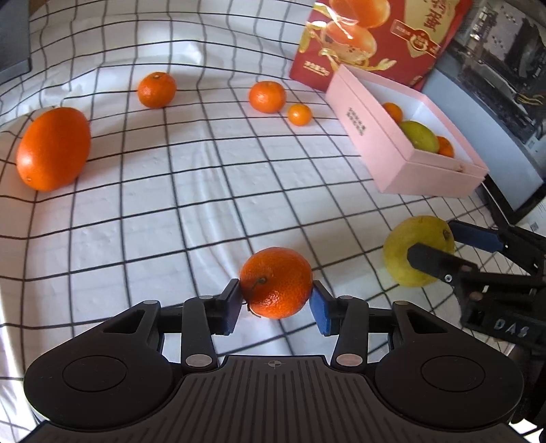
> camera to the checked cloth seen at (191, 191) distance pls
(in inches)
8.2 inches.
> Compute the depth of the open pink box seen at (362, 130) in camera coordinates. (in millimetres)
286 millimetres.
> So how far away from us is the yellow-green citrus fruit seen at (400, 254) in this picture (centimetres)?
17.2 centimetres.
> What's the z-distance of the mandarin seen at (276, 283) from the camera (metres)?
0.128 metres.
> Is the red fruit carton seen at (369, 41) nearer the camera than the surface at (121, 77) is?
No.
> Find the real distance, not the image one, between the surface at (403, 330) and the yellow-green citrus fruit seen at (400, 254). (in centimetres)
11.5 centimetres.
